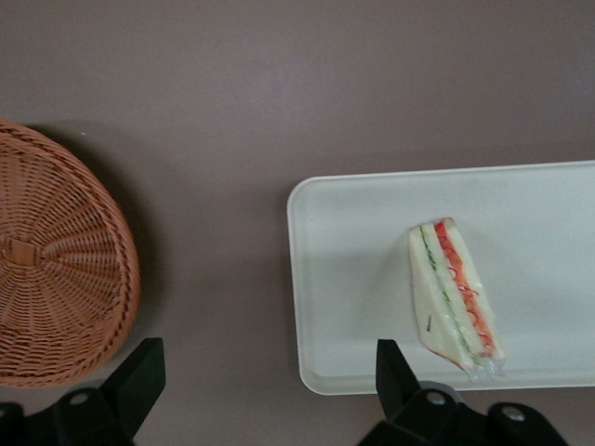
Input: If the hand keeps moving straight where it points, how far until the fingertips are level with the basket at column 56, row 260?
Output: The basket at column 56, row 260: 23.8 centimeters.
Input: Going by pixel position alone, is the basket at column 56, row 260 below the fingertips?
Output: No.
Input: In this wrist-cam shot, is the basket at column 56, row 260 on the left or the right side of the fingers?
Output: For the basket at column 56, row 260, it's left.
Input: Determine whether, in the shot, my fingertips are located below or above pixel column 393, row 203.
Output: In the shot, the fingertips are below pixel column 393, row 203.
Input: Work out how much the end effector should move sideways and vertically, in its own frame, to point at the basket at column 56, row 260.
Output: The gripper should go 25.9 centimeters left and 2.4 centimeters down.
